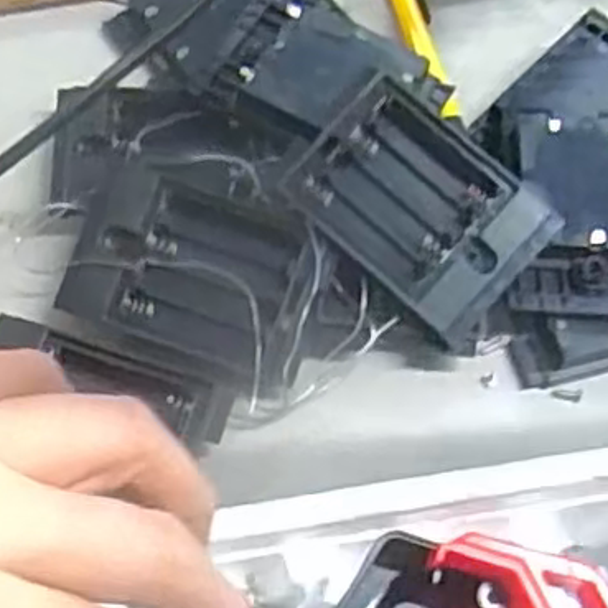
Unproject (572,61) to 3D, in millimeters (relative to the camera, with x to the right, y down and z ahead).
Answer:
(101, -91, 400)

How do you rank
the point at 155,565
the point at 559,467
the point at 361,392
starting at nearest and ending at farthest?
the point at 155,565
the point at 559,467
the point at 361,392

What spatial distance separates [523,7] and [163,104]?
15.3 cm

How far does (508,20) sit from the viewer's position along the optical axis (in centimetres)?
41.8

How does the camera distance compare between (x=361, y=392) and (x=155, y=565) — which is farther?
(x=361, y=392)

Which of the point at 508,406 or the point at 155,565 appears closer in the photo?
the point at 155,565

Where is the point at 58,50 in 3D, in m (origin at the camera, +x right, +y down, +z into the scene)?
(-0.099, -0.102, 0.415)

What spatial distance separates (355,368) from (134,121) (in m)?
0.12

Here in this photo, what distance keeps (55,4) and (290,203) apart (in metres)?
0.14

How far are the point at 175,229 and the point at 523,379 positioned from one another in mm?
127

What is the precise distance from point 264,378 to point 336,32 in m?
0.13

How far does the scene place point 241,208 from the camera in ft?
1.15

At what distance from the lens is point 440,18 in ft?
1.37

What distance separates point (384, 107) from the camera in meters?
0.34

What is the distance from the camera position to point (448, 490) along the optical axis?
28.5 cm

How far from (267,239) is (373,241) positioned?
3.5 centimetres

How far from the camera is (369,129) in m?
0.35

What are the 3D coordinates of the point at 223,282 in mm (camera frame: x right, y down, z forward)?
(-27, -7, 341)

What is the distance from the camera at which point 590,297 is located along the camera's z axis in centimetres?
34.3

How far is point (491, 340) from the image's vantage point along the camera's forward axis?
353mm

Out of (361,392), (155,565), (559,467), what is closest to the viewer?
(155,565)

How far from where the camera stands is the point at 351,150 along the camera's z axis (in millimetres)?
347

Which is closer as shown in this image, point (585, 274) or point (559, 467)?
point (559, 467)
